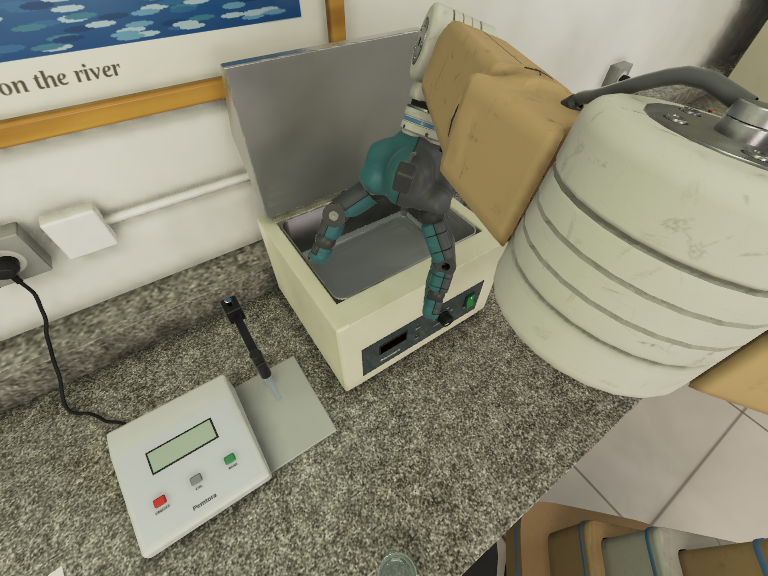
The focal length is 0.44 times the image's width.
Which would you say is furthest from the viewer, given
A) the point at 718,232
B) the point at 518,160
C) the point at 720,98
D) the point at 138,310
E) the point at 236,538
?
the point at 138,310

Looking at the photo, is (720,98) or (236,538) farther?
(236,538)

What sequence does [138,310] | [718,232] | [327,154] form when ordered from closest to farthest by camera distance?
[718,232] < [327,154] < [138,310]

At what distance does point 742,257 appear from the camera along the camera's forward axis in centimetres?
9.8

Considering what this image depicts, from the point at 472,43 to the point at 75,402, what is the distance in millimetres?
896

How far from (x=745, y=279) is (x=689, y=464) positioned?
6.483 feet

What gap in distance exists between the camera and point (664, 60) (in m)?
1.471

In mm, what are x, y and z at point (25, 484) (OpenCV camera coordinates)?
(-610, 334, 603)

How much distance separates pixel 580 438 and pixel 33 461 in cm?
98.9

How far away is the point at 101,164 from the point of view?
0.601m

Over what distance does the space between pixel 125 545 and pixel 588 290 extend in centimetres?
75.2

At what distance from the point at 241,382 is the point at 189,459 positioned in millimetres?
171

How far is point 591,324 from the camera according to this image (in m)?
0.131

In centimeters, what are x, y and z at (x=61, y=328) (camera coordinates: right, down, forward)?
(-64.7, 8.1, 71.1)

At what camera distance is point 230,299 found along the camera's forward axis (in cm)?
52.4

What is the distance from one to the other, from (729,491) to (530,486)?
148.6cm

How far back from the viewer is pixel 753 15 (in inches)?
66.13

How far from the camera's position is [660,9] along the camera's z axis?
4.023 feet

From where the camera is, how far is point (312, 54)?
54.1 centimetres

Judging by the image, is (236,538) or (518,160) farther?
(236,538)

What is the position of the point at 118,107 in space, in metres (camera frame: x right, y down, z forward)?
(-0.407, -0.277, 0.544)

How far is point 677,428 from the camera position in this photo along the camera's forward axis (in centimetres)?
159.1

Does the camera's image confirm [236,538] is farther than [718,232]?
Yes
